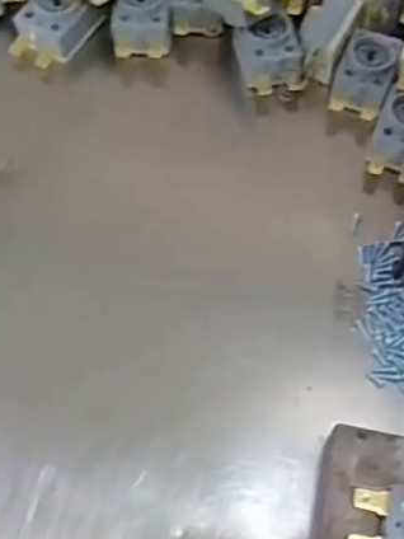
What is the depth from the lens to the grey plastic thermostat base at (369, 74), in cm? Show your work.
Edge pixels: (383, 34), (359, 117)
Actual span across the view ~ 4.2 cm
Span in the image = sqrt((383 - 359)**2 + (117 - 34)**2) = 86 px
Focal length ~ 740 px
Distance from the camera = focal length * actual span / span in the image = 740 * 4.2 / 86 = 36.1 cm
